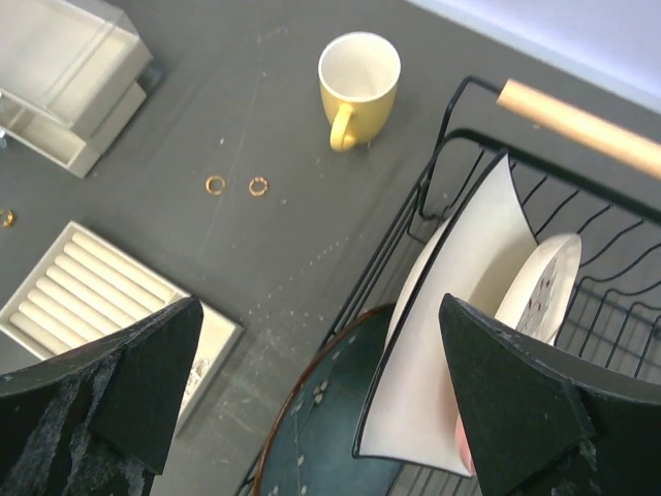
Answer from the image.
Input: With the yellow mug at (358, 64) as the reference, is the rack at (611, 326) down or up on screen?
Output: Down.
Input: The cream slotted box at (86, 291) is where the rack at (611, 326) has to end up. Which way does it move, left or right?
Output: Left.
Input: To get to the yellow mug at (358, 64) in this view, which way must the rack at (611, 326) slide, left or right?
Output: Left.
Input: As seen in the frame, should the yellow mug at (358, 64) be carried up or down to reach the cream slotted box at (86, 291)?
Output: Down.
